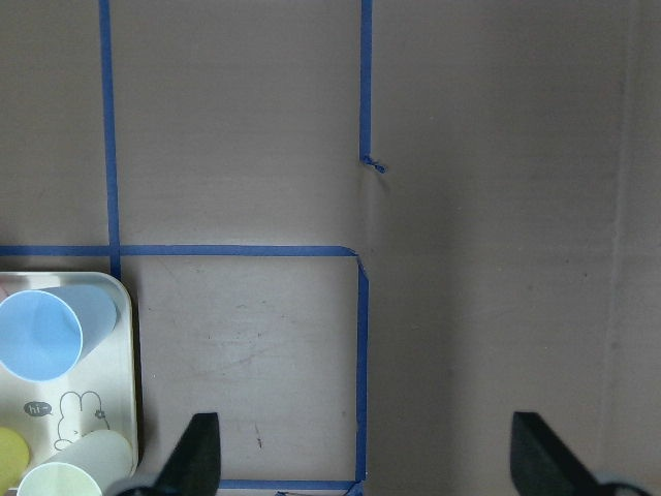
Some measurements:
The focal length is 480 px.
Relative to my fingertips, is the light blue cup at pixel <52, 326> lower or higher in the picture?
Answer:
The light blue cup at pixel <52, 326> is higher in the picture.
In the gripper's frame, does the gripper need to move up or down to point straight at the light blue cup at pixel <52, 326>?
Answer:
Move the gripper down.
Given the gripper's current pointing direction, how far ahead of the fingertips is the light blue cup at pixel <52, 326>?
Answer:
About 28.4 cm along the axis.
